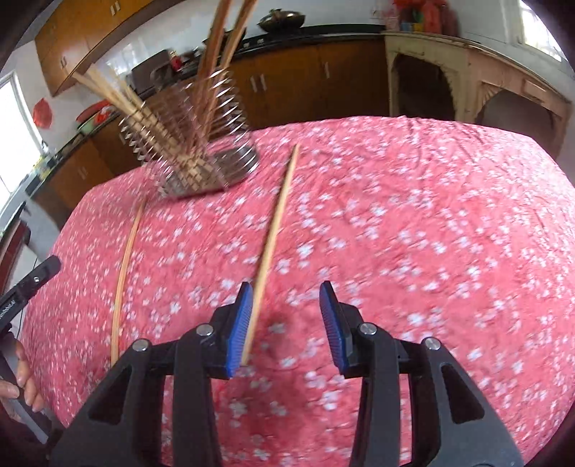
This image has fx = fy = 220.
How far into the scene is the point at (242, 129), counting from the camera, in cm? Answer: 23.0 cm.
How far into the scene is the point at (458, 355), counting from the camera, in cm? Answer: 9.5 cm.
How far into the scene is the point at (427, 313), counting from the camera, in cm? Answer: 12.0 cm.
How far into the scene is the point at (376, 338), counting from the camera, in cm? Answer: 7.1 cm.
